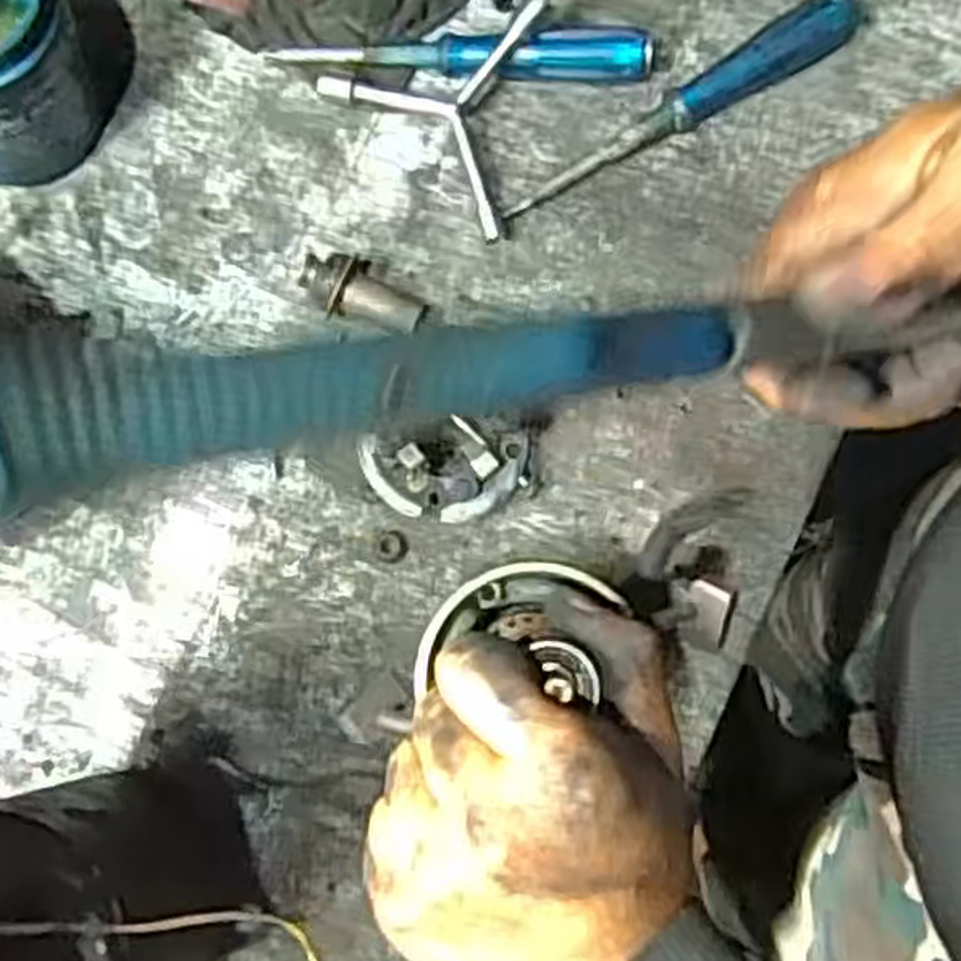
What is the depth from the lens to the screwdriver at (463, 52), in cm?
54.0
